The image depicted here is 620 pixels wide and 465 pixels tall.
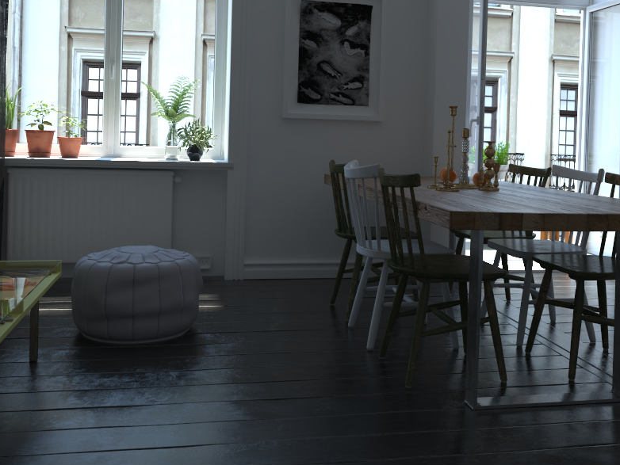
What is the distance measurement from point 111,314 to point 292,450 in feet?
4.29

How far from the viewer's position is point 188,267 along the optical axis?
3.35 m

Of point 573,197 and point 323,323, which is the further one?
point 323,323

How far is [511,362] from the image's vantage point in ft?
10.1

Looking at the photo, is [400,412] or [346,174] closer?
[400,412]

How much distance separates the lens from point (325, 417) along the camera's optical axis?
8.07 ft

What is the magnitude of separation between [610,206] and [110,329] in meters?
2.19

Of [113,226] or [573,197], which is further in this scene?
[113,226]

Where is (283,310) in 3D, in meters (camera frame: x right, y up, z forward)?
(-0.14, -0.42, 3.88)

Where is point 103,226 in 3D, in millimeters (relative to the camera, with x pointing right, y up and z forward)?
(-1313, 41, 4520)

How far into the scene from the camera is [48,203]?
4.44 metres

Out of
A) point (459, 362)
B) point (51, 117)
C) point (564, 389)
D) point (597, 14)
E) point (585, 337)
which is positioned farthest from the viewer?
point (597, 14)

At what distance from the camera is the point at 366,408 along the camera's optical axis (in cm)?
255

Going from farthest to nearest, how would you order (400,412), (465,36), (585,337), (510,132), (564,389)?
(510,132), (465,36), (585,337), (564,389), (400,412)

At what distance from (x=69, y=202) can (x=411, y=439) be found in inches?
117

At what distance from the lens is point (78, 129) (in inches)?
191

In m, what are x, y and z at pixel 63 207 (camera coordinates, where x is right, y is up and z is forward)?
(-1.55, 0.16, 4.46)

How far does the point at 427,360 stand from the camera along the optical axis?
3088 millimetres

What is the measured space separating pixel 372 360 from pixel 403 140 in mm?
2094

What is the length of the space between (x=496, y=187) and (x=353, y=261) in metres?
1.50

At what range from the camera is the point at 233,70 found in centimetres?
447

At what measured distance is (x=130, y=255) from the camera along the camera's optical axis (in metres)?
3.32

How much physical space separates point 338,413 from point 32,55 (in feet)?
11.5
